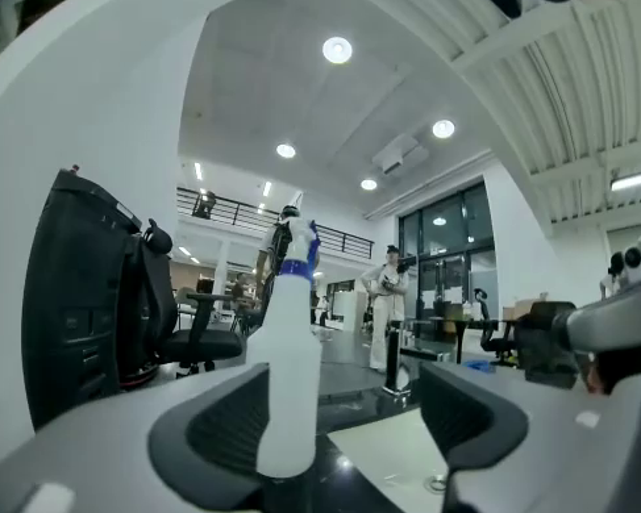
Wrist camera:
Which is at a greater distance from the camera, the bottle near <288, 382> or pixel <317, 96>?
pixel <317, 96>
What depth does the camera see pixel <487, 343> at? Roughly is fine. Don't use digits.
one hundred seventy centimetres
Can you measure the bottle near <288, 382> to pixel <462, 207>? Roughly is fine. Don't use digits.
six hundred twenty-one centimetres
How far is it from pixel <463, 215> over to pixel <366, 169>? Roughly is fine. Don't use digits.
three hundred twenty-nine centimetres
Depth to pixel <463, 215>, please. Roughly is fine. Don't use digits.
four hundred sixty centimetres
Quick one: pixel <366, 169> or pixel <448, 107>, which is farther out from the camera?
pixel <366, 169>
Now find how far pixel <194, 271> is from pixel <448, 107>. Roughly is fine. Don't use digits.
eight hundred eighty-two centimetres
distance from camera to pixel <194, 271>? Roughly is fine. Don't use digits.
six hundred forty-seven centimetres
